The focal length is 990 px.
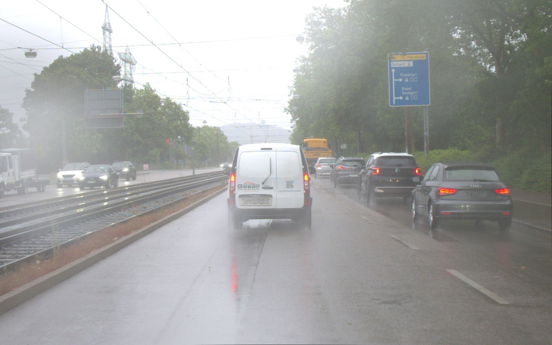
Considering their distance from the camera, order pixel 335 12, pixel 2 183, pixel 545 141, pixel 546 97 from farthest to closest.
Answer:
1. pixel 335 12
2. pixel 2 183
3. pixel 545 141
4. pixel 546 97

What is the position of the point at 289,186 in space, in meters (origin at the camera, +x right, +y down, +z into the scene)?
(0.30, 0.35, 19.35)

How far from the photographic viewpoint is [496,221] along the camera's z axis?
19.7 meters

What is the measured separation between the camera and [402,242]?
1770 centimetres

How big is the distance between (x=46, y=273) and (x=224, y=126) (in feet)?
23.1

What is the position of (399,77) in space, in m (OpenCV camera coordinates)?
(8.00, -5.85, 63.14)

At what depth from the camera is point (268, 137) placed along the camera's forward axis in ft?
63.9

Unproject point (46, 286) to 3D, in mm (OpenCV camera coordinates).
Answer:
(-2562, 1315, 11081)

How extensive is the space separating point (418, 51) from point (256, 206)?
4543 centimetres

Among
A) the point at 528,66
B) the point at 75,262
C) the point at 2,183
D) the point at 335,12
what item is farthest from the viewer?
the point at 335,12

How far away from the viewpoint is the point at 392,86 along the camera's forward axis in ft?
207

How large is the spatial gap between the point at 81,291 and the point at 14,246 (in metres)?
8.35

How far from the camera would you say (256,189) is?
19419mm

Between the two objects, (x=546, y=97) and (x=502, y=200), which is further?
(x=546, y=97)

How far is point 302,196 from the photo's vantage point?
1936cm

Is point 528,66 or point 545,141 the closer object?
point 545,141

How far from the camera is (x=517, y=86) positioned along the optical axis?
153ft

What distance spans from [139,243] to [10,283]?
16.0ft

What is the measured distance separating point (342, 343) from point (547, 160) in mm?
29640

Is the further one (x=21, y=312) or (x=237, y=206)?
(x=237, y=206)

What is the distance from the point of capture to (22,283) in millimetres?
11997

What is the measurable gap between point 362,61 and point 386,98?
1200cm

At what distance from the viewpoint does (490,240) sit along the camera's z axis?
1799 centimetres
